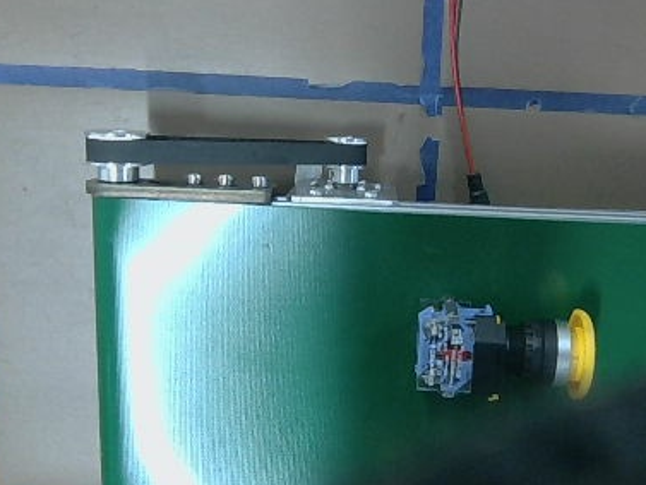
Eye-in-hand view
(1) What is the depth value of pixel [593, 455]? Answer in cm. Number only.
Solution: 14.3
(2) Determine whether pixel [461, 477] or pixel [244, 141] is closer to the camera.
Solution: pixel [461, 477]
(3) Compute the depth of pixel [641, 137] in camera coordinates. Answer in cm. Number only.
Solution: 40.4
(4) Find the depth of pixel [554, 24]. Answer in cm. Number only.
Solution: 39.5
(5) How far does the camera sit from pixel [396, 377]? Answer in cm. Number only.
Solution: 36.3
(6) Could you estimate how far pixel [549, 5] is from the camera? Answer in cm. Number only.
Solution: 39.3
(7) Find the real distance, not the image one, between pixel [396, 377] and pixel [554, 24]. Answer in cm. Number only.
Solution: 19.3
